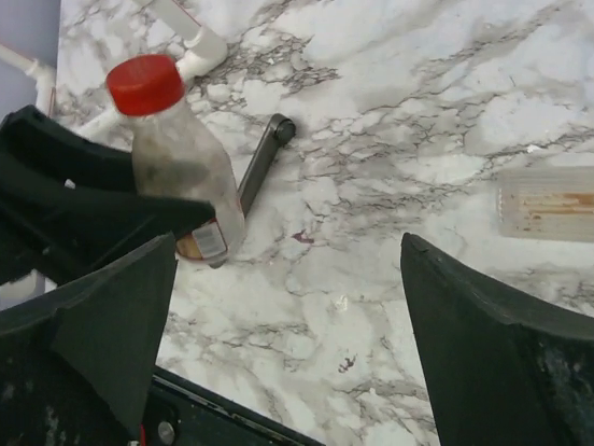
Should someone push the red cap at (145, 85) leftward, as the camera sees it, to bring it within the gripper's reach? Answer: no
Would the bottle at (182, 161) get closer to the centre if the camera's view shifted right? Answer: no
If this photo were rotated 180 degrees, which side would the bottle at (182, 161) be on, left or right? Answer: right
Would a gripper entering from the left border of the photo reach the red cap at (145, 85) sooner than one entering from the right border? Answer: yes
